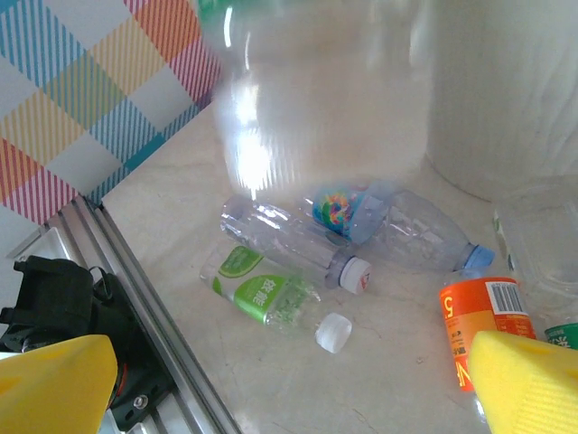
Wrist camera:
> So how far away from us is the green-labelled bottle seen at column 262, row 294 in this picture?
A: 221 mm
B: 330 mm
B
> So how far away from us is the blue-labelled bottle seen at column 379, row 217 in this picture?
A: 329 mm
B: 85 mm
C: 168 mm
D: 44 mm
A
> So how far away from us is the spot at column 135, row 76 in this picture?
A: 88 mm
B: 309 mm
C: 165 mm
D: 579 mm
D
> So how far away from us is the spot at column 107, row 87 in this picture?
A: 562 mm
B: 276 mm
A
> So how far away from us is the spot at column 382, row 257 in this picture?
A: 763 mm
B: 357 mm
B
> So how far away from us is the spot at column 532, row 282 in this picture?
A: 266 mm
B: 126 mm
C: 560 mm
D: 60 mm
A
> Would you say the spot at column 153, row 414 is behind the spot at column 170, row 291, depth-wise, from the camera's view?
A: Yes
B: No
B
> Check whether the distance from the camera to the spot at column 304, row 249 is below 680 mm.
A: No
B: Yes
B
